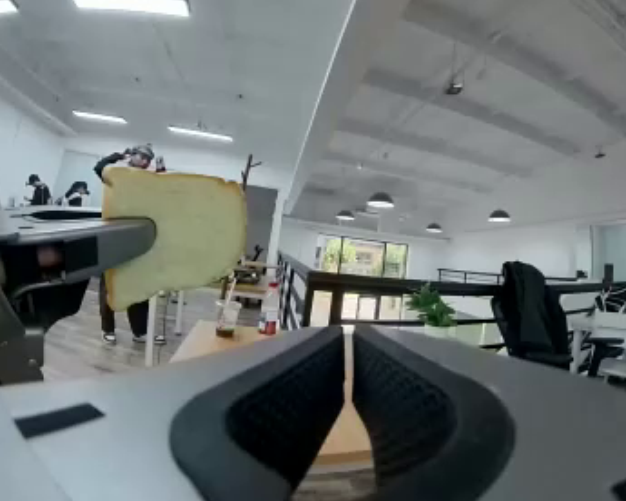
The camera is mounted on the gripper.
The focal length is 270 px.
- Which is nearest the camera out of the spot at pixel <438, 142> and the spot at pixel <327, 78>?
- the spot at pixel <327, 78>
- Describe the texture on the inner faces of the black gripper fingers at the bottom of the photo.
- textured with small bumps
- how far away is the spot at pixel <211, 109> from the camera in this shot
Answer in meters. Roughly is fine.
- 5.0 metres
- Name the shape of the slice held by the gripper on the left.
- roughly square
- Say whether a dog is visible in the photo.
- no
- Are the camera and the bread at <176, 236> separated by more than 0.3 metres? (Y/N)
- N
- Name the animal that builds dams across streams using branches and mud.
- beaver
